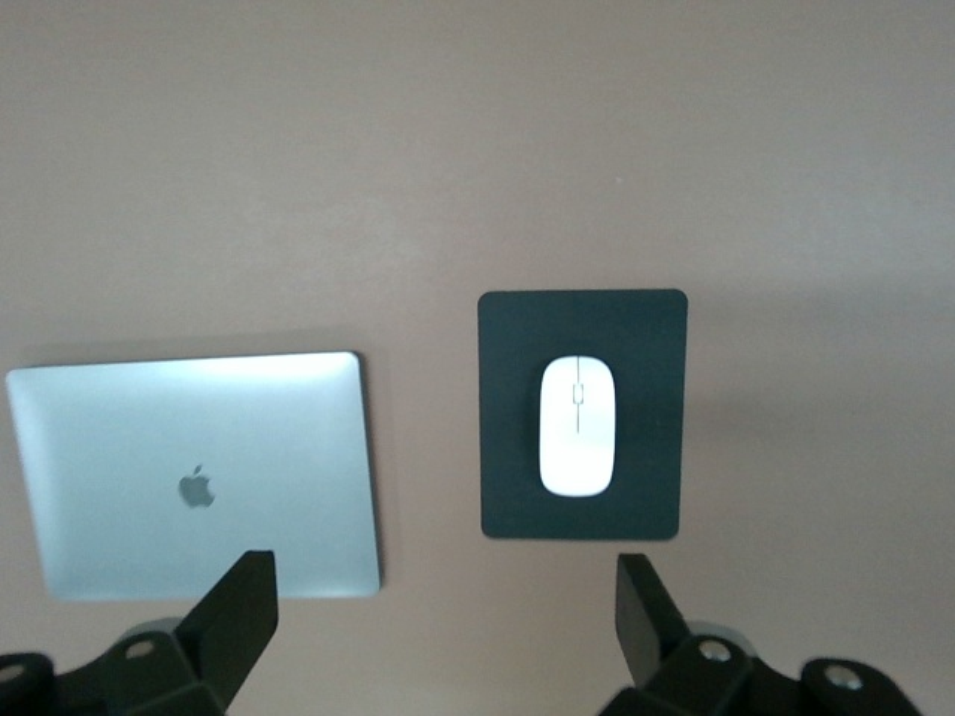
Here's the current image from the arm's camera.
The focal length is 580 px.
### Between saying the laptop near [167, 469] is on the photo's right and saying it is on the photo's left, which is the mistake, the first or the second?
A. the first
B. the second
A.

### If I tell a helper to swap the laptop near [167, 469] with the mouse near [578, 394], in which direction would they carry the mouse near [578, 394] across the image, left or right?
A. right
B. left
B.

